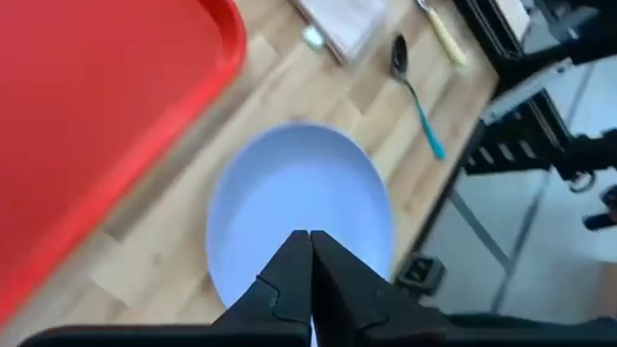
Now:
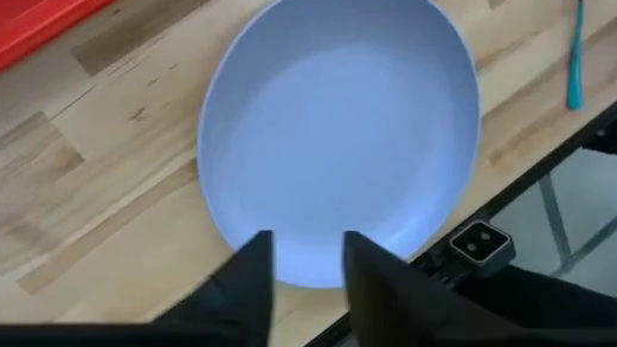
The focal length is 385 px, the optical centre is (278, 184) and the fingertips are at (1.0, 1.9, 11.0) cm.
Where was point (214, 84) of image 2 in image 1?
[209, 217]
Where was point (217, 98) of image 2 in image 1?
[213, 225]
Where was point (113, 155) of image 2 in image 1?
[146, 295]
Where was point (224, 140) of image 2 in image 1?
[222, 252]
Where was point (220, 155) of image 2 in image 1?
[222, 264]
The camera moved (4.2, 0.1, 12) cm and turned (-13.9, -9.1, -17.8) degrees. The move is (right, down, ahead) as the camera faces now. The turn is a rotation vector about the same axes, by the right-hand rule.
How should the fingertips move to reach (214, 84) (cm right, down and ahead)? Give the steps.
Same point in image 1: (209, 217)
Lens distortion: small
Corrected for the turn = (209, 217) rotated by (13.9, 9.1, 17.8) degrees = (277, 111)
Shift in x = 277 − 214 = 63 px
Pixels from centre = 277 − 278 = -1 px
Depth = (focal length × move right − pixels from centre × move ahead) ÷ shift = (385 × 4.2 − (-1) × 12) ÷ 63 = (1617 − (-12)) ÷ 63 = 1629 ÷ 63 = 25.9 cm
Right of the camera = (x − centre x) × depth ÷ focal length = (214 − 278) × 25.9 ÷ 385 = -4.3 cm
Down from the camera = (y − centre y) × depth ÷ focal length = (84 − 184) × 25.9 ÷ 385 = -6.7 cm
From the fingertips = (right, down, depth) − fingertips = (-4.3, -6.7, 25.9) − (1.0, 1.9, 11.0) = (-5.3, -8.6, 14.9) cm
Is that point where the fingertips would close? no
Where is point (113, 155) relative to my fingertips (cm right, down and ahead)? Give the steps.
Same point in image 1: (146, 295)
Lens distortion: small
Corrected for the turn = (146, 295) rotated by (13.9, 9.1, 17.8) degrees = (202, 164)
Shift in x = 202 − 113 = 89 px
Pixels from centre = 202 − 278 = -76 px
Depth = (focal length × move right − pixels from centre × move ahead) ÷ shift = (385 × 4.2 − (-76) × 12) ÷ 89 = (1617 − (-912)) ÷ 89 = 2529 ÷ 89 = 28.4 cm
Right of the camera = (x − centre x) × depth ÷ focal length = (113 − 278) × 28.4 ÷ 385 = -12.2 cm
Down from the camera = (y − centre y) × depth ÷ focal length = (155 − 184) × 28.4 ÷ 385 = -2.1 cm
From the fingertips = (right, down, depth) − fingertips = (-12.2, -2.1, 28.4) − (1.0, 1.9, 11.0) = (-13.2, -4.0, 17.4) cm
Is that point where the fingertips would close? no
